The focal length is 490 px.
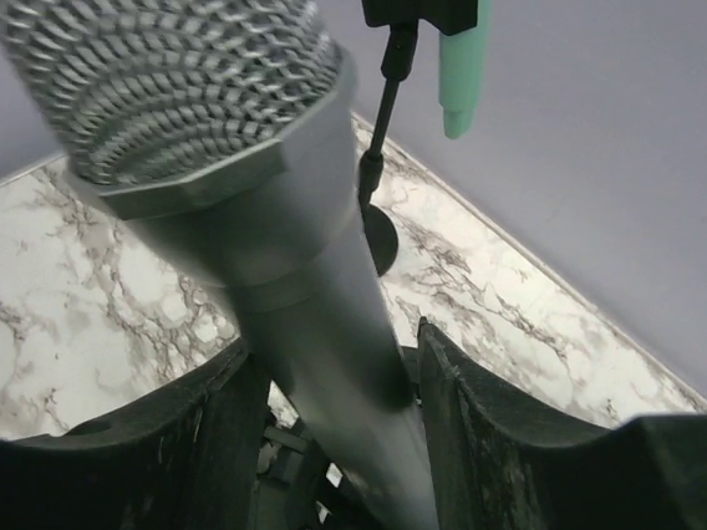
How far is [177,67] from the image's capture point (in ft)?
0.220

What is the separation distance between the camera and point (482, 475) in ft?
0.220

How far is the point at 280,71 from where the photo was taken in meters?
0.071

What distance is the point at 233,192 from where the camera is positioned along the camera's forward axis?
2.85 inches

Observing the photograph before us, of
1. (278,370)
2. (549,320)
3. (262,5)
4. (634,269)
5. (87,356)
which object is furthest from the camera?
(549,320)

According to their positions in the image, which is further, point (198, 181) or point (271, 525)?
point (271, 525)

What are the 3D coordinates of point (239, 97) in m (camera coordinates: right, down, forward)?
(-0.016, -0.024, 0.070)

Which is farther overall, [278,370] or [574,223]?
[574,223]

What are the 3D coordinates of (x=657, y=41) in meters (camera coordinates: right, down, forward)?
(0.245, -0.180, 0.385)

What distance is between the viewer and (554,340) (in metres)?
0.554

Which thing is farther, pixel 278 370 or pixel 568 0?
pixel 568 0

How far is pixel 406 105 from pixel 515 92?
0.534ft

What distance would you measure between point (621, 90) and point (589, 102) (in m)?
0.032

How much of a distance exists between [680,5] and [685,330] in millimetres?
335

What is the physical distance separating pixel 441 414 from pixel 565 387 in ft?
1.605

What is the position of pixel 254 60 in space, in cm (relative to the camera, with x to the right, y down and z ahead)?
(-1.4, -2.9, 6.9)

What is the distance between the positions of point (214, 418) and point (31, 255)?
0.539 metres

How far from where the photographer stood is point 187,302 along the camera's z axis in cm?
51.8

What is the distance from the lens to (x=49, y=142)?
61.2 cm

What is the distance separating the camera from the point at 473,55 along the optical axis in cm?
33.6

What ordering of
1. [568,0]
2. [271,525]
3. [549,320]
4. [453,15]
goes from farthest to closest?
[549,320]
[568,0]
[453,15]
[271,525]

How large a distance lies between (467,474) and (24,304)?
1.787ft

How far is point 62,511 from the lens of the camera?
49 millimetres
